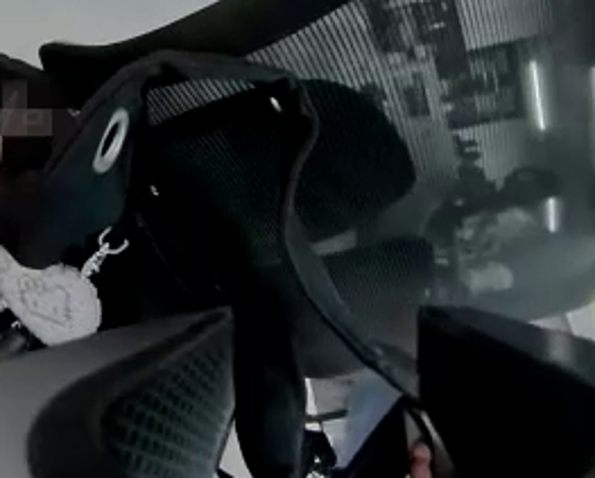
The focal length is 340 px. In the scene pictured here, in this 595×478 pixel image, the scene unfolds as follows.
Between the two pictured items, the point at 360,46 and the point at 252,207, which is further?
the point at 252,207

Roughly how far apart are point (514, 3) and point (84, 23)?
0.817 metres

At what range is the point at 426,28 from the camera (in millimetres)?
194

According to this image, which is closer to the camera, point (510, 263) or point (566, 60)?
point (566, 60)

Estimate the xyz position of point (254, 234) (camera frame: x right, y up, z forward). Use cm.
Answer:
(-3.8, 0.3, 30.8)

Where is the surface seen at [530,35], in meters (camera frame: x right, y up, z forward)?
(0.177, 0.145, 0.191)

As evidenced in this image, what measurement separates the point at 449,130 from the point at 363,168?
77mm

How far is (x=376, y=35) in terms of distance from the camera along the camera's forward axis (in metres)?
0.198

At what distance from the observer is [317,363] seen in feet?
1.431

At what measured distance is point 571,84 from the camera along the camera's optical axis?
21.7cm

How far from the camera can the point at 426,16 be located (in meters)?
0.188

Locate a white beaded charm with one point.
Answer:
[41,291]

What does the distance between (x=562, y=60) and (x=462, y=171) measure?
0.128 meters

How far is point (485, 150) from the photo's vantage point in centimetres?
25.9

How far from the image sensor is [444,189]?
283 mm

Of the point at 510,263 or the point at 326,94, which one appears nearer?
the point at 326,94

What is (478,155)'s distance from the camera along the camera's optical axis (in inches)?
10.31

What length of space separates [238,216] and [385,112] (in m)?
0.150
